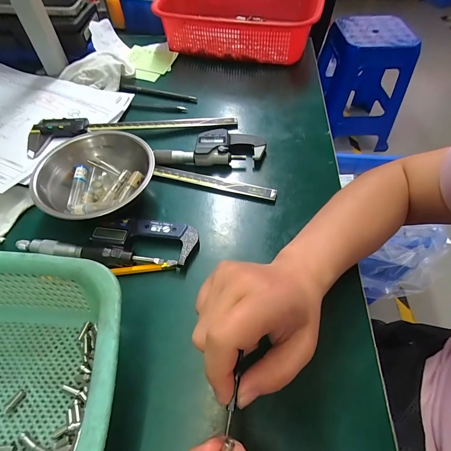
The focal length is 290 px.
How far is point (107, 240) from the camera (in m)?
0.298
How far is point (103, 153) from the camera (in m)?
0.299
